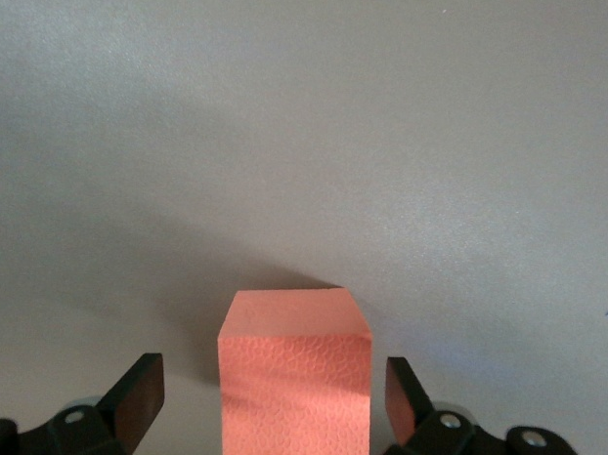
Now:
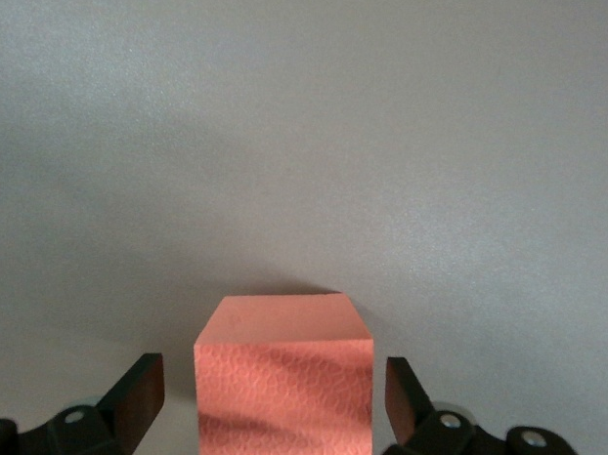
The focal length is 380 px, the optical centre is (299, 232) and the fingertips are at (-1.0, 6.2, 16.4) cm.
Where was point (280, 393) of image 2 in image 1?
[292, 378]
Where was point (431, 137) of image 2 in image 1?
[426, 145]
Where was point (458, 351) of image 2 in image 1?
[448, 338]
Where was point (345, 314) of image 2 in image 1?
[347, 308]
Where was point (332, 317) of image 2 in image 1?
[336, 311]
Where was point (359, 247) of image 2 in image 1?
[359, 246]
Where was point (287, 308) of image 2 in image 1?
[295, 302]
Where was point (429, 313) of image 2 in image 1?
[422, 306]
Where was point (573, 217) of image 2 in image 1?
[553, 219]
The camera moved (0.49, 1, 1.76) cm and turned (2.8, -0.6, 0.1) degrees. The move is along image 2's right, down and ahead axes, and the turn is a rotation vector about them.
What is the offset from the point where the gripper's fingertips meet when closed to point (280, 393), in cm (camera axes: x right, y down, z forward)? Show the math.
Same point in image 1: (292, 378)
Lens distortion: small
With the camera's turn undone = (292, 378) rotated by (-2.8, 0.6, -0.1) degrees = (296, 400)
Disparity in x = 296 - 280 = 16 px
Pixels from centre = 296 - 299 = -3 px
Depth = (focal length * move right - pixels from centre * move ahead) / disparity = (380 * 0.49 - (-3) * 1.76) / 16 = (186.2 - (-5.28)) / 16 = 191.48 / 16 = 12.0 cm
Right of the camera = (x - centre x) * depth / focal length = (280 - 299) * 12.0 / 380 = -0.6 cm
Down from the camera = (y - centre y) * depth / focal length = (393 - 232) * 12.0 / 380 = 5.1 cm
Offset = (right, down, depth) - fingertips = (-0.6, 5.1, 12.0) - (-1.0, 6.2, 16.4) = (0.4, -1.1, -4.4) cm
Between the fingers? maybe
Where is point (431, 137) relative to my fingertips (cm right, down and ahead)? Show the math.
Same point in image 1: (426, 145)
Lens distortion: small
With the camera's turn undone = (426, 145) rotated by (-2.8, 0.6, -0.1) degrees = (429, 164)
Disparity in y = 164 - 137 = 27 px
Pixels from centre = 164 - 232 = -68 px
Depth = (focal length * move down - pixels from centre * move ahead) / disparity = (380 * 1 - (-68) * 1.76) / 27 = (380 - (-119.68)) / 27 = 499.68 / 27 = 18.5 cm
Right of the camera = (x - centre x) * depth / focal length = (431 - 299) * 18.5 / 380 = 6.4 cm
Down from the camera = (y - centre y) * depth / focal length = (137 - 232) * 18.5 / 380 = -4.6 cm
Offset = (right, down, depth) - fingertips = (6.4, -4.6, 18.5) - (-1.0, 6.2, 16.4) = (7.4, -10.8, 2.1) cm
Between the fingers? no
